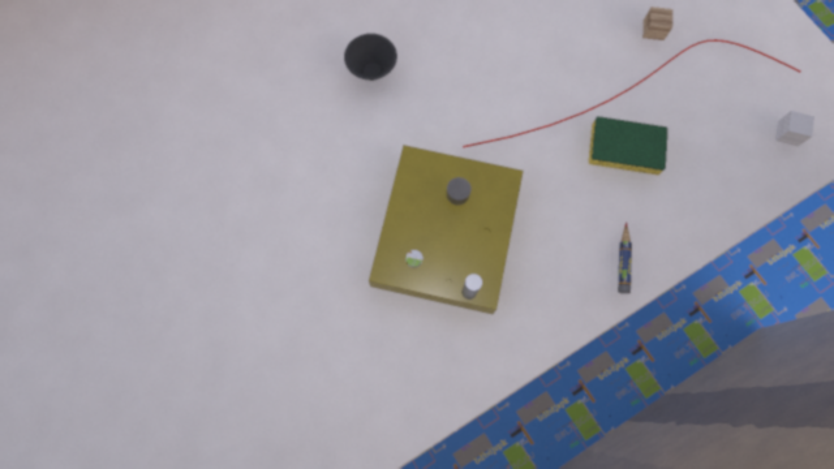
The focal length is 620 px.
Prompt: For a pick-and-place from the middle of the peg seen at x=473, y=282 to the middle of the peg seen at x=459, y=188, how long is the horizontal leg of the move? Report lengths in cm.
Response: 14.6 centimeters

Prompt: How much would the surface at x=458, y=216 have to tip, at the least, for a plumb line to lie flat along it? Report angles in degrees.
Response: 90°

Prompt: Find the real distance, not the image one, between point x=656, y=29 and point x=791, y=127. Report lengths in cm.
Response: 25.8 centimeters

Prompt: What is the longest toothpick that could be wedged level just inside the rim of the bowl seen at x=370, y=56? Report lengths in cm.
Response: 7.5 centimeters

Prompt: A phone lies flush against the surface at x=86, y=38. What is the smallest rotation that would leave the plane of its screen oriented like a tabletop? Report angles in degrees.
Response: 0°

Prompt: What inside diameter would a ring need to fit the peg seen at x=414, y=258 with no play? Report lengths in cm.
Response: 2.3 centimeters

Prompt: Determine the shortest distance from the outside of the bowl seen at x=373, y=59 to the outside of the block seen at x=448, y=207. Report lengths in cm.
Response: 11.6 centimeters

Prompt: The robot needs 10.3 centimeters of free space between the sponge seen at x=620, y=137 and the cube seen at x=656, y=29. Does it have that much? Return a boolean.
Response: True

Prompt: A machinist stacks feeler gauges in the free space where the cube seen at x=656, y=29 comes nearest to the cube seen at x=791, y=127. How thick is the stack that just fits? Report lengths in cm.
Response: 22.3 centimeters

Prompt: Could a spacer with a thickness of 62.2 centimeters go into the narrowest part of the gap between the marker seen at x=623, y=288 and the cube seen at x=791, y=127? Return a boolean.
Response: False

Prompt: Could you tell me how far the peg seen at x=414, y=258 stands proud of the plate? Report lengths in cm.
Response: 1.2 centimeters

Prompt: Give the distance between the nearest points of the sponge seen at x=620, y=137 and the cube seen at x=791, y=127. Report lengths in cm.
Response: 18.1 centimeters

